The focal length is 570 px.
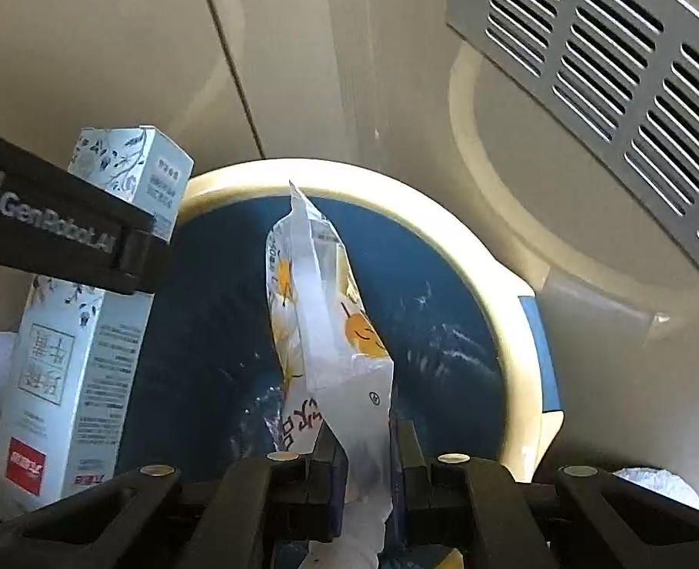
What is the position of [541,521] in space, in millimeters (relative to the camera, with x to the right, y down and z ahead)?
(29, 36, 80)

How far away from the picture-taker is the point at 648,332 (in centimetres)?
23.7

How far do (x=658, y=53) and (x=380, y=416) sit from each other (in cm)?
13.0

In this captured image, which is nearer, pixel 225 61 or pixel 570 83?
pixel 570 83

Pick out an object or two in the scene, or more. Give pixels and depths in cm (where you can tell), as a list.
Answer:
- round bin (499, 321)
- grey slatted vent (684, 113): 14.9 cm

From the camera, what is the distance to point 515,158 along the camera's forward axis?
0.843 ft

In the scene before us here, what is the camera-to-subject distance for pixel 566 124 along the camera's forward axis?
0.207 meters

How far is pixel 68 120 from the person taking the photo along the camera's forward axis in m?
0.256

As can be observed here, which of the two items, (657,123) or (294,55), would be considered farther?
(294,55)

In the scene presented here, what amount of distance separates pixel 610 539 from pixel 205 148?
30.3cm

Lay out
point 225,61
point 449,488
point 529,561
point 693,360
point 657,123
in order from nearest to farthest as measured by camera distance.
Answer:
point 529,561 < point 449,488 < point 657,123 < point 693,360 < point 225,61

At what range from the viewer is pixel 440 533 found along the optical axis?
8.7 centimetres

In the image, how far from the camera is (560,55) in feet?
0.607

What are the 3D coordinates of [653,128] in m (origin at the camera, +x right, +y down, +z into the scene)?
(0.098, -0.051, 0.165)

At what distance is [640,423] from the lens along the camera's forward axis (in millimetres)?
290

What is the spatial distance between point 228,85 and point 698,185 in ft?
0.766

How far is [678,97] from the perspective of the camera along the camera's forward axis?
14.8 cm
